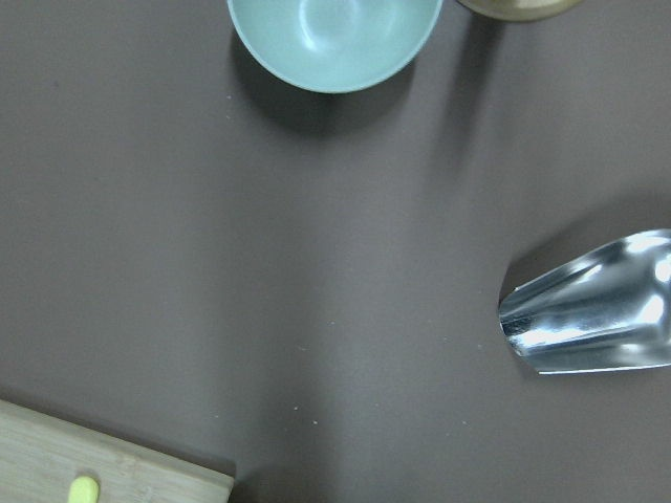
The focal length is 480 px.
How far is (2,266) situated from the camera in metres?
0.39

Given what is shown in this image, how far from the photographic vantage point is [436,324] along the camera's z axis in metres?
0.38

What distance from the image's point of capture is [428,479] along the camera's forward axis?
394 millimetres

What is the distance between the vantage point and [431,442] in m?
0.39

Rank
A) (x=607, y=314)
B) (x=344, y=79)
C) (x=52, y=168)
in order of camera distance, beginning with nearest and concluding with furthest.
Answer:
1. (x=344, y=79)
2. (x=607, y=314)
3. (x=52, y=168)

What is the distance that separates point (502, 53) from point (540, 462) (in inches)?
12.52

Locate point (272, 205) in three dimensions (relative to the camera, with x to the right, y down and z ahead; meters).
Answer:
(-0.050, -0.034, 0.371)

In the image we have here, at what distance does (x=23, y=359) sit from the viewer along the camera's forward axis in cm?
39.4

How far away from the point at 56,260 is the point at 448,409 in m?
0.33

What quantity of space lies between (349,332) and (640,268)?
0.701 feet

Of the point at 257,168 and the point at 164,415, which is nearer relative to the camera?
the point at 257,168

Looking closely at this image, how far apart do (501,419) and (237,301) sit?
0.753 feet

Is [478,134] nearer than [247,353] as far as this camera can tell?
Yes

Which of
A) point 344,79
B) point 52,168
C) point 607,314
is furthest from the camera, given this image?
point 52,168

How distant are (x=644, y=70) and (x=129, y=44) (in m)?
0.38

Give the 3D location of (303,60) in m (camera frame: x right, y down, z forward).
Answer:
(-0.023, -0.133, 0.339)

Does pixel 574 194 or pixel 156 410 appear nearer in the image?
pixel 574 194

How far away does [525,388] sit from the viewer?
0.38 m

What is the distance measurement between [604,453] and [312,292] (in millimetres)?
265

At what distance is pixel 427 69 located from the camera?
35.3 centimetres

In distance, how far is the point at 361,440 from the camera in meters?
0.39

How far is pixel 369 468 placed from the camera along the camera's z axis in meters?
0.40

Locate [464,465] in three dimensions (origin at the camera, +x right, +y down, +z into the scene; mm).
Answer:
(103, 174, 391)
